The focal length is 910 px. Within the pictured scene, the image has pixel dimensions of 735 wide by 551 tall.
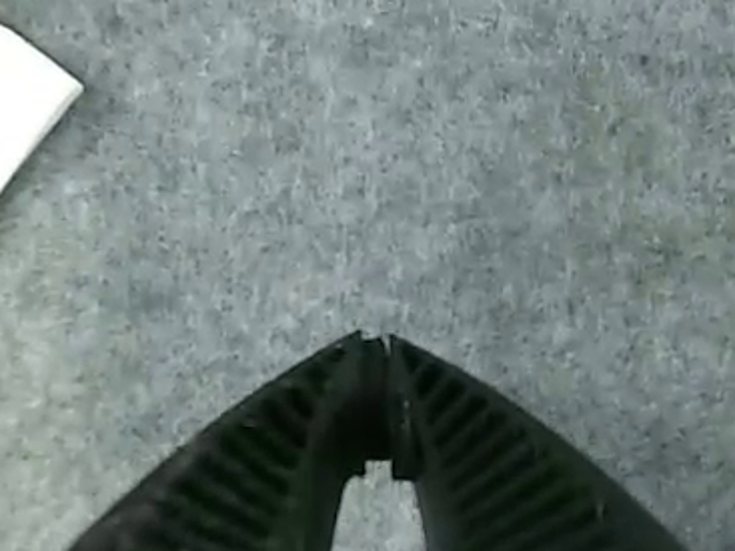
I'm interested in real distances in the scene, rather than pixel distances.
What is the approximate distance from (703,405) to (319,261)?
49 mm

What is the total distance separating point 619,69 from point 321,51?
0.036 meters

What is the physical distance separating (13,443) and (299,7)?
0.202ft

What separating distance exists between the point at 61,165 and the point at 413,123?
4.2 cm

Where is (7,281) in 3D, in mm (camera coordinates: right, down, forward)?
(-42, 1, 111)

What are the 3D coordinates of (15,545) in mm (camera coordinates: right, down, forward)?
(-41, 31, 112)

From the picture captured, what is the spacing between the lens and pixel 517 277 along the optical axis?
0.108 meters

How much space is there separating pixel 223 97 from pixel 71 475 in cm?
4.8

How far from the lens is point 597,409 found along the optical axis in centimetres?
10.8

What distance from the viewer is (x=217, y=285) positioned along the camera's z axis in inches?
4.32

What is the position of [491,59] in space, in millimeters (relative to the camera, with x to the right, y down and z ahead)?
(15, -26, 106)

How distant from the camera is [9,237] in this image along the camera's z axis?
4.37 inches

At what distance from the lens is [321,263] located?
10.8 centimetres

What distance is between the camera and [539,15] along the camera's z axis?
0.346ft

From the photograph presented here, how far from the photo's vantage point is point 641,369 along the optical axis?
0.108 meters

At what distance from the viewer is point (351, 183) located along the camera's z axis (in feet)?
0.351

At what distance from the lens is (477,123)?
10.6cm
